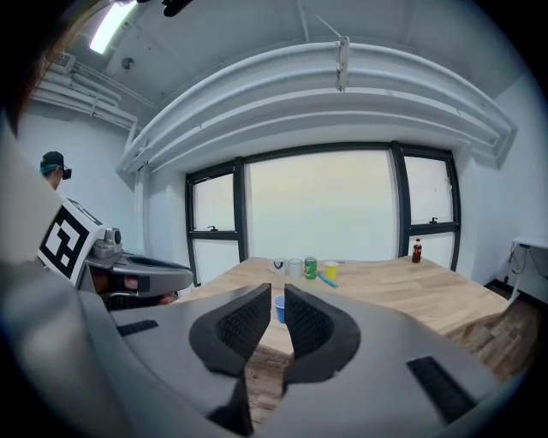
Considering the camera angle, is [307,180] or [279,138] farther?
[307,180]

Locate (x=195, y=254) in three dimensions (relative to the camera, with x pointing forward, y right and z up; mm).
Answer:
(1693, -1173, -498)

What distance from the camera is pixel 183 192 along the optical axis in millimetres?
1620

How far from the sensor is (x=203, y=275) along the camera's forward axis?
167.2cm

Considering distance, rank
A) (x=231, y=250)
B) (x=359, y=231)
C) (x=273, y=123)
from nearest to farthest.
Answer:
(x=273, y=123), (x=359, y=231), (x=231, y=250)

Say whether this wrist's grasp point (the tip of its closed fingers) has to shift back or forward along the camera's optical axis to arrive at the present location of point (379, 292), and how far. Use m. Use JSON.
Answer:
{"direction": "forward", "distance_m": 0.314}

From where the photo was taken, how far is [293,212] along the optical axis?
4.271 feet

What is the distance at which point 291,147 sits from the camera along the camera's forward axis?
1.234m

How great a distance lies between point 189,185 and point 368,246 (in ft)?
7.745

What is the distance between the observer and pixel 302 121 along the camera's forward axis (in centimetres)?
91.9

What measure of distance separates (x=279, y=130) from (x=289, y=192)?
593 millimetres

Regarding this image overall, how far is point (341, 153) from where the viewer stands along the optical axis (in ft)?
3.772

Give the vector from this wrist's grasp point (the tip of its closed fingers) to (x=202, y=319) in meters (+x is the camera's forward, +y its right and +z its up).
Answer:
(-0.054, -0.031, 0.001)

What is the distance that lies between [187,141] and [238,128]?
682 millimetres

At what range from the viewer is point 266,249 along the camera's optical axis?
139.5cm

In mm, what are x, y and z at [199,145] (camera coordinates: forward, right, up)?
(1238, -880, 871)

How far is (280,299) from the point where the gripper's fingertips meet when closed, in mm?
360

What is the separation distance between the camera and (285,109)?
92.4 centimetres

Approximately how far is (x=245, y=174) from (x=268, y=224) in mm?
632

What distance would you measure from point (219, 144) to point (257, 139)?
422 millimetres

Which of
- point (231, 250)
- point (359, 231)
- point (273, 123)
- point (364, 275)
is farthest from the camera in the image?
point (231, 250)

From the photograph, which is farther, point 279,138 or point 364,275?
point 279,138

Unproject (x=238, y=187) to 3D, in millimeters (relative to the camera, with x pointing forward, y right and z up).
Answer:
(1372, -409, 362)

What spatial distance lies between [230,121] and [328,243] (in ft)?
5.000

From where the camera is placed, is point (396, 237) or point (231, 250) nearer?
point (396, 237)

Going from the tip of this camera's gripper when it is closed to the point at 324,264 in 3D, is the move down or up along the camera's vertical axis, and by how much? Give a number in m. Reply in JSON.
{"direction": "down", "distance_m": 0.251}

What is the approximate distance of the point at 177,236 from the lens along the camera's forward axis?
4.970 feet
